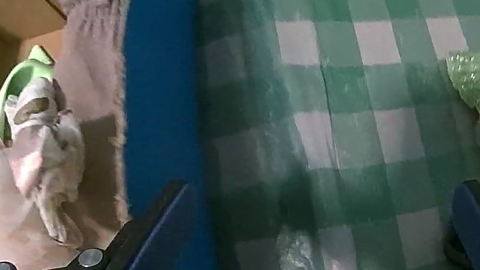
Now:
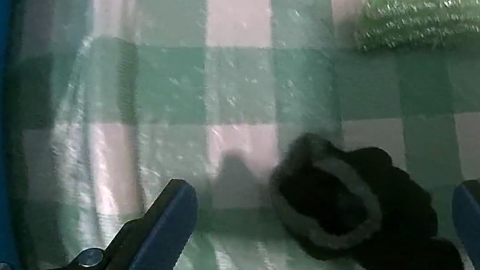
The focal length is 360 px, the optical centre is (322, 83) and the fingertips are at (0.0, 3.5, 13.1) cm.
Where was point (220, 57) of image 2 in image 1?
[395, 169]
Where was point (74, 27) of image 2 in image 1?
[281, 162]
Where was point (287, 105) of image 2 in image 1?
[443, 192]
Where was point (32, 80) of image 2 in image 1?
[244, 205]
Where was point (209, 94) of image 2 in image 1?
[393, 194]
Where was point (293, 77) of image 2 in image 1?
[443, 173]
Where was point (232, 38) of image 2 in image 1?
[400, 155]
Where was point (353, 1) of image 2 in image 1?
[468, 113]
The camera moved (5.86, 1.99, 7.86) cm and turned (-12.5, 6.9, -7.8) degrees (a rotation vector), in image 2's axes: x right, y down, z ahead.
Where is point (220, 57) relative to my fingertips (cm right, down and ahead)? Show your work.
Match in image 1: (395, 169)
Lens distortion: small
With the camera's turn undone = (395, 169) rotated by (12.5, -6.9, 7.8) degrees = (343, 94)
Shift in x = 343 - 220 = 123 px
Pixels from centre = 343 - 322 = 21 px
Depth = (focal length × move right - pixels from centre × move ahead) / shift = (360 × 5.86 - 21 × 7.86) / 123 = (2109.6 - 165.06) / 123 = 1944.54 / 123 = 15.8 cm
Right of the camera = (x - centre x) × depth / focal length = (220 - 322) × 15.8 / 360 = -4.5 cm
Down from the camera = (y - centre y) × depth / focal length = (57 - 83) × 15.8 / 360 = -1.1 cm
From the fingertips = (right, down, depth) - fingertips = (-4.5, -1.1, 15.8) - (0.0, 3.5, 13.1) = (-4.5, -4.6, 2.7) cm
Between the fingers? no
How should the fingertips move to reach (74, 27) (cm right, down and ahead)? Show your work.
Match in image 1: (281, 162)
Lens distortion: too large to triangulate
Depth by eye ≈ 13.1 cm
Right of the camera ≈ -11.1 cm
Down from the camera ≈ -2.5 cm
From the fingertips = (right, down, depth) - fingertips = (-11.1, -2.5, 13.1) - (0.0, 3.5, 13.1) = (-11.1, -6.0, 0.0) cm
Between the fingers? no
